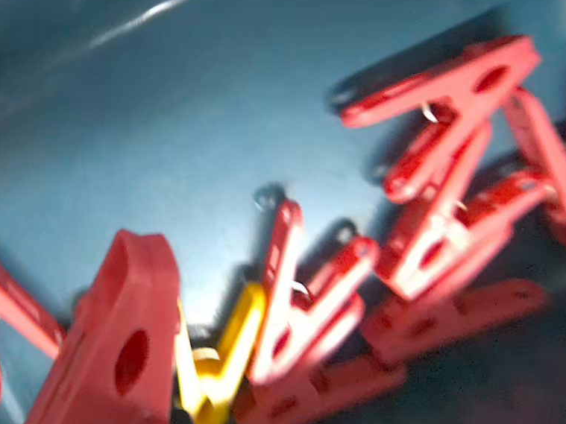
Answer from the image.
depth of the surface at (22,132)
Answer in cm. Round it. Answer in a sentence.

The range from the camera to the surface at (22,132) is 14 centimetres.

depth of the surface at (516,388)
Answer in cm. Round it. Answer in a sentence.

The range from the camera to the surface at (516,388) is 18 centimetres.

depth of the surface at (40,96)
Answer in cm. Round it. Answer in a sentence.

The range from the camera to the surface at (40,96) is 14 centimetres.

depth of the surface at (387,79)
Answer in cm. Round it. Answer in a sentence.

The range from the camera to the surface at (387,79) is 17 centimetres.

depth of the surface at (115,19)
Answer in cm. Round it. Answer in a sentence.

The range from the camera to the surface at (115,19) is 14 centimetres.

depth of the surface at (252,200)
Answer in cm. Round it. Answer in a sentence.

The range from the camera to the surface at (252,200) is 17 centimetres.

